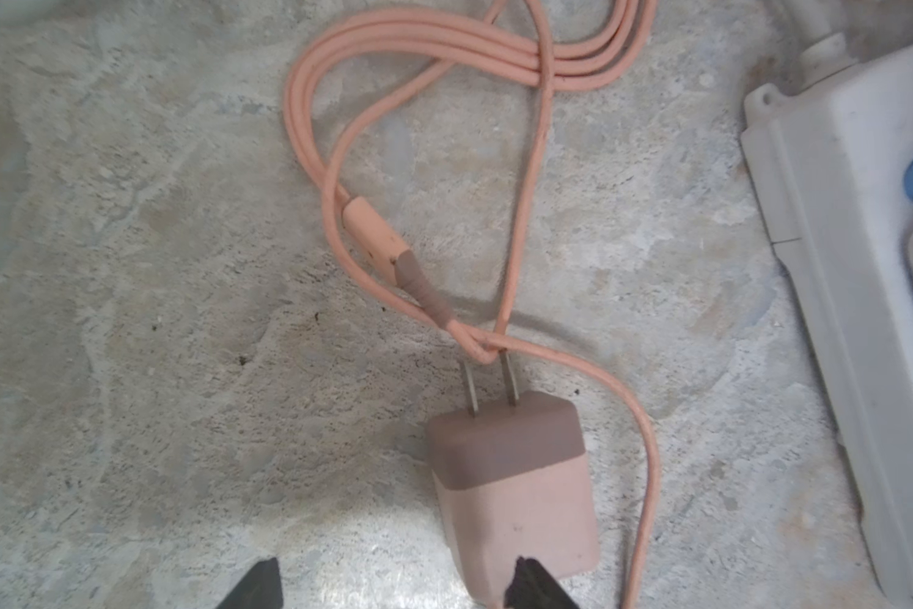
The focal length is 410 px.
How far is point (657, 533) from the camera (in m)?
0.147
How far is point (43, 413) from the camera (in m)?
0.119
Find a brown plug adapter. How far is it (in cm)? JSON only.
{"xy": [509, 460], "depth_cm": 11.2}
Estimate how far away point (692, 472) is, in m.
0.148
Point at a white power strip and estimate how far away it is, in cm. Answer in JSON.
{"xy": [835, 142], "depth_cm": 12.1}
